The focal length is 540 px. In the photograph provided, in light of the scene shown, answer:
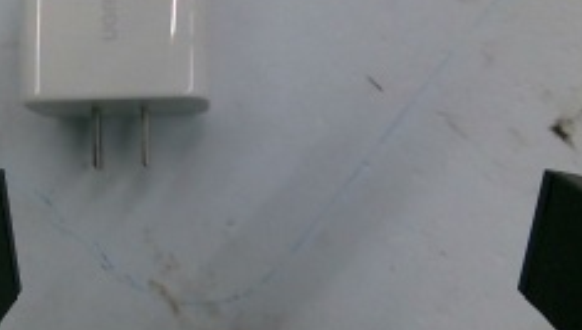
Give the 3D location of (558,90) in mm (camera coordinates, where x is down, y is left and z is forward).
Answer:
(-22, -79, 174)

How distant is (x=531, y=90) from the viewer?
0.566ft

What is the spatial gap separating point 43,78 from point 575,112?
0.153 meters

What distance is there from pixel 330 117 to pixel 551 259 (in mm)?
78

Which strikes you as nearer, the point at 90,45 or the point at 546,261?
the point at 546,261

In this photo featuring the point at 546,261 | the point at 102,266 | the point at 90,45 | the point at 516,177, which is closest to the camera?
the point at 546,261

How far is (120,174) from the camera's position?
0.151m

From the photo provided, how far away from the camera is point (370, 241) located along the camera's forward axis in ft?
0.529

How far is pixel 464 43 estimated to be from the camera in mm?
170

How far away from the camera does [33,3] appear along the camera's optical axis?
0.407ft

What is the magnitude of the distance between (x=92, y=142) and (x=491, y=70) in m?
0.119

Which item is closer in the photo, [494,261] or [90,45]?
[90,45]

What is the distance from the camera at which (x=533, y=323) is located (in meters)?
0.167

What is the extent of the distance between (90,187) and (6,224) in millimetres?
60

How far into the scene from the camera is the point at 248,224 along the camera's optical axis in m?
0.156

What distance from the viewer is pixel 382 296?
161 mm

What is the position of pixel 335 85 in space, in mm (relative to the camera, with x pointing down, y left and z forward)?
(-23, -12, 163)
